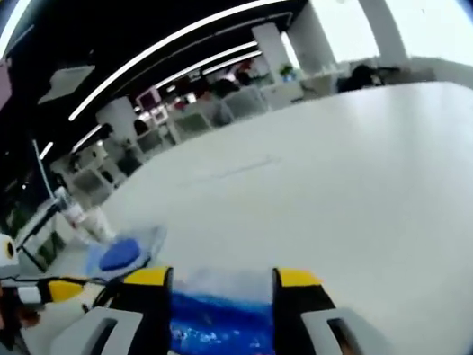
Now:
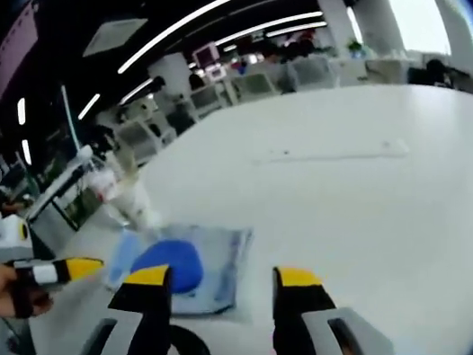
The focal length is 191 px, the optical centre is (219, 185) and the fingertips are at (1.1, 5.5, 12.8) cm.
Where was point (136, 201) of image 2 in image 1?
[97, 222]
